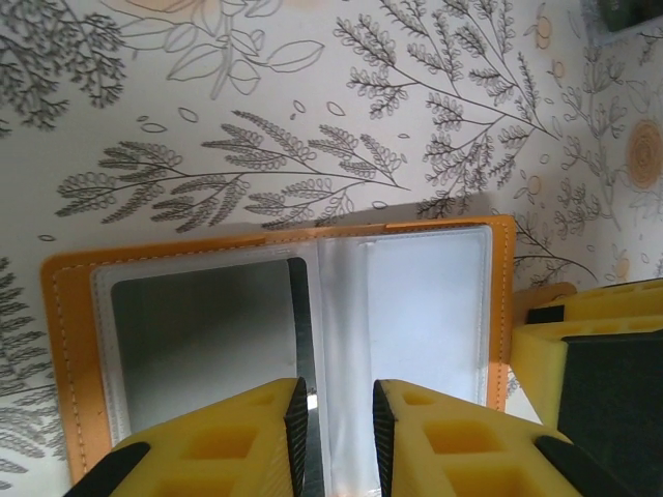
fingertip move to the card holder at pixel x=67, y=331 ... 7.1 centimeters to the left, 0.7 centimeters up, 1.4 centimeters forward
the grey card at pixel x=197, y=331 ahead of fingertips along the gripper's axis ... 2.5 centimeters
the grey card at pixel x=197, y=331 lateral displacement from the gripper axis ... 4.2 centimeters to the left
